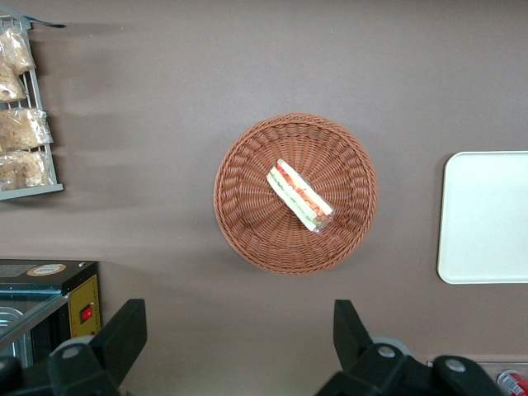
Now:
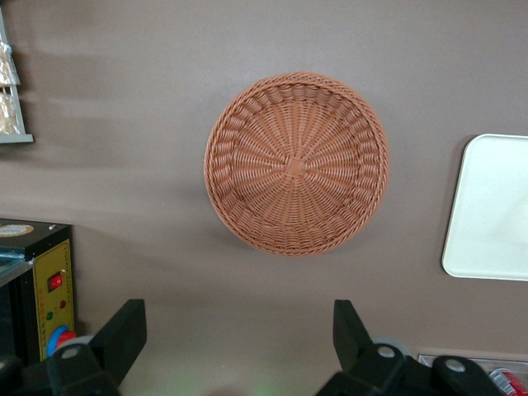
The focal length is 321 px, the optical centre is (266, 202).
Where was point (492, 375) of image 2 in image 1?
[501, 377]
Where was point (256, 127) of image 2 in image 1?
[257, 162]
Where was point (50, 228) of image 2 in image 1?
[80, 265]
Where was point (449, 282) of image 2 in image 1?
[446, 289]
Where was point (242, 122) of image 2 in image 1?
[244, 159]
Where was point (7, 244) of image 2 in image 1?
[45, 282]
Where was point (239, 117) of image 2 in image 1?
[242, 155]
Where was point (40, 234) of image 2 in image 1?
[71, 271]
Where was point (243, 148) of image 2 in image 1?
[247, 182]
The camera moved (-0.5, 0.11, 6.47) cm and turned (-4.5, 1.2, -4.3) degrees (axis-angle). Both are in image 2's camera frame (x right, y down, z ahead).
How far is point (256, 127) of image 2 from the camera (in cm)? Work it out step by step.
Match in image 1: (257, 162)
Lens distortion: small
Without the rotation = (257, 162) rotated by (4.5, -1.2, 4.3) degrees = (254, 135)
Parallax in y = 135 − 127 = 8 px, too small to triangulate
Depth ≈ 54.1 cm
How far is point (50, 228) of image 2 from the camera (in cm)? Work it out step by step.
Match in image 1: (80, 265)
Lens distortion: small
Without the rotation = (80, 265) rotated by (4.5, -1.2, 4.3) degrees = (70, 225)
Parallax in x = 70 − 50 = 20 px
Pixels from centre = 70 − 266 = -196 px
Depth = (focal length × move right − pixels from centre × move ahead) / parallax = (321 × (-0.5) − (-196) × 6.47) / 20 = (-160.5 − (-1268.12)) / 20 = 1107.62 / 20 = 55.4 cm
